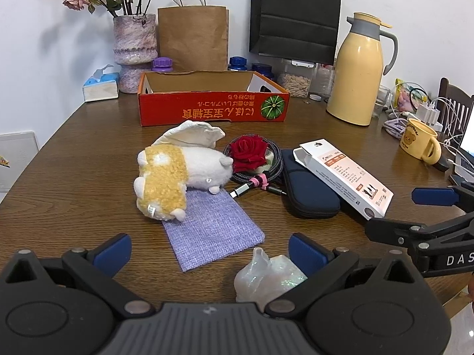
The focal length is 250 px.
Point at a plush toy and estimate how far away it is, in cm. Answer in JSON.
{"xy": [169, 167], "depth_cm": 27.3}
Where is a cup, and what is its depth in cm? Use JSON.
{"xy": [418, 141], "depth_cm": 43.7}
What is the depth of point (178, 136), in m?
0.30
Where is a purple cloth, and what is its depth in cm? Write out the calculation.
Pixel: (216, 229)
Opposite edges: (168, 237), (243, 210)
Size in the image = sqrt((243 - 168)**2 + (237 - 210)**2) = 80 px
Actual size ~ 9.3 cm
Distance from the camera = focal length * actual size / size in the image = 250 * 9.3 / 80 = 29.1 cm
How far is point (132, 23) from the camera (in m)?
0.55
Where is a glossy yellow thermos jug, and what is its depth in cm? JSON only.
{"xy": [360, 69], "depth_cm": 50.1}
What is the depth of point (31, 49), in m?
0.63
